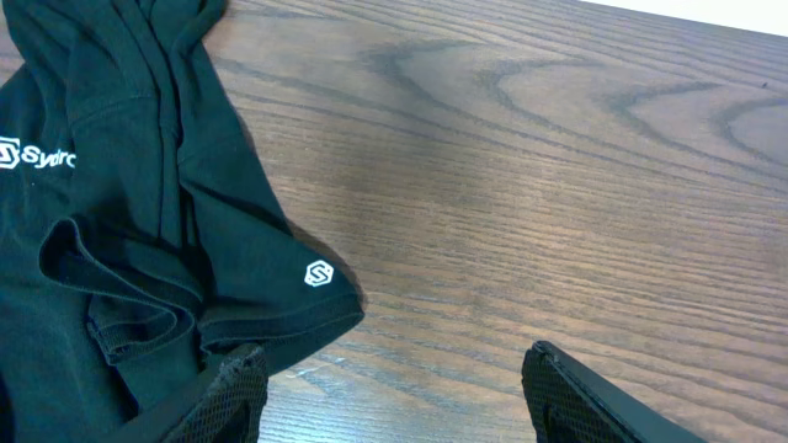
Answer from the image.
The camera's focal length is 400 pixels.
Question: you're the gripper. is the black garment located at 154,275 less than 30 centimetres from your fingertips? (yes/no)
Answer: yes

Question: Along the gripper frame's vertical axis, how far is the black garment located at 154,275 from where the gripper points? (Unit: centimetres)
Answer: Go 5.7 centimetres down.

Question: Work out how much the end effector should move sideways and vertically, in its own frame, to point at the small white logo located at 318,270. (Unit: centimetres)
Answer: You'd move 5.1 centimetres left and 7.1 centimetres down.

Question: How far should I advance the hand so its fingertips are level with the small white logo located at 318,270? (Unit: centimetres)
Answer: Estimated 15.1 centimetres.

